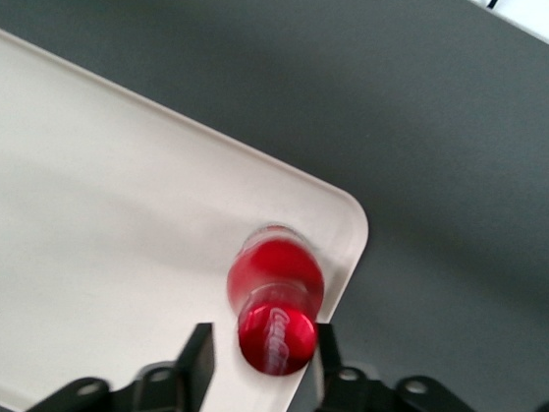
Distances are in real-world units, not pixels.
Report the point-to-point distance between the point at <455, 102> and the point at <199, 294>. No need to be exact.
26 centimeters
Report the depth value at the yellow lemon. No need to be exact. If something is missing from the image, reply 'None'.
None
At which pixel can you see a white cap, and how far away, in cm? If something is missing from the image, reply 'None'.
None
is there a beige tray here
yes
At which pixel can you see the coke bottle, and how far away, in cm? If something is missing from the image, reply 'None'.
<276, 297>, 14 centimeters
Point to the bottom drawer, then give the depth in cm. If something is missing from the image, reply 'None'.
None
